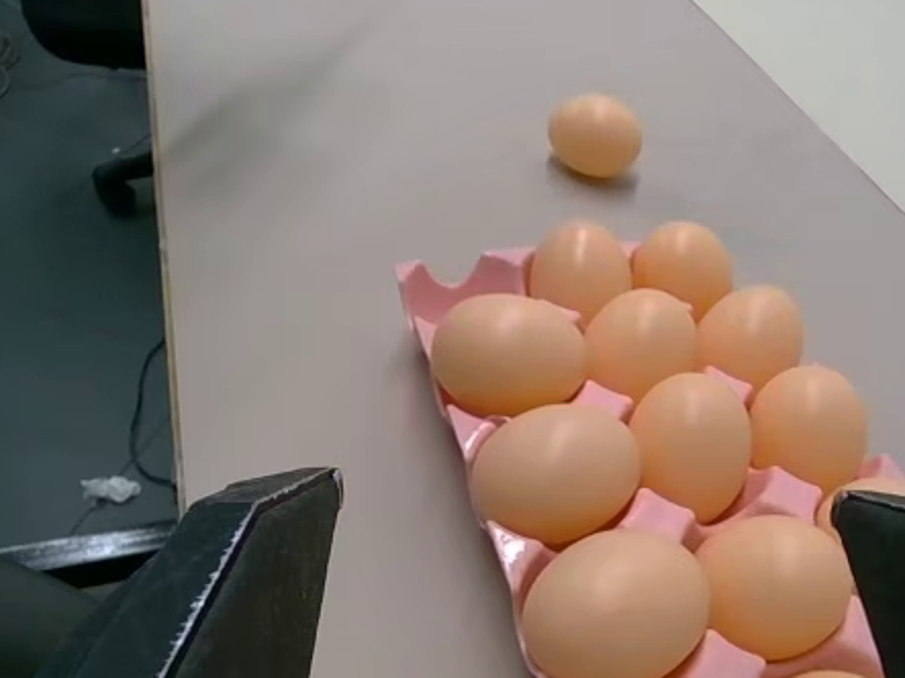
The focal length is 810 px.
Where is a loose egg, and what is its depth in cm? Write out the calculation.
Location: (593, 135)
Endpoints: (548, 137), (642, 137)
Size in pixels = 642 - 548 = 94 px
Physical size ≈ 4.7 cm
Distance = focal length · physical size / size in pixels = 810 · 4.7 / 94 = 40.5 cm
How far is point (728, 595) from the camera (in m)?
0.212
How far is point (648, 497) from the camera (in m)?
0.232
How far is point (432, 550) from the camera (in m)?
0.255
